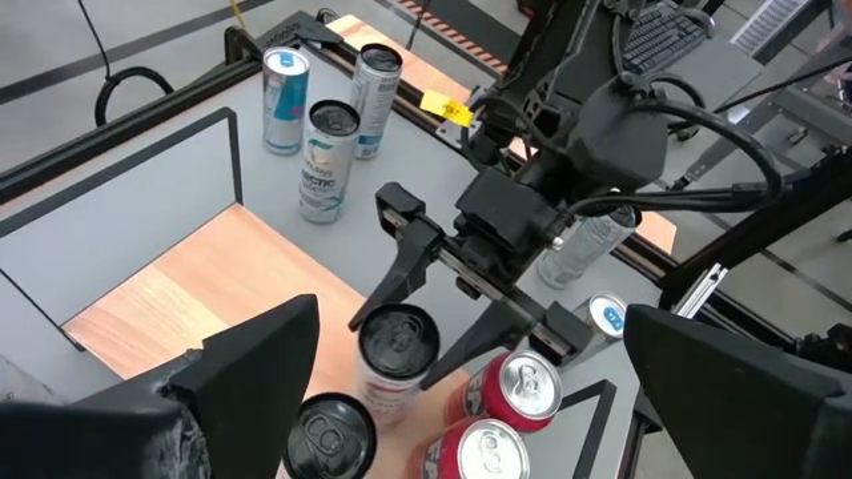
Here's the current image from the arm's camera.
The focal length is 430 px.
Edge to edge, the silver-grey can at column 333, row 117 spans 2.0 in.
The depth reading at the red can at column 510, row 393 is 12.8 in.
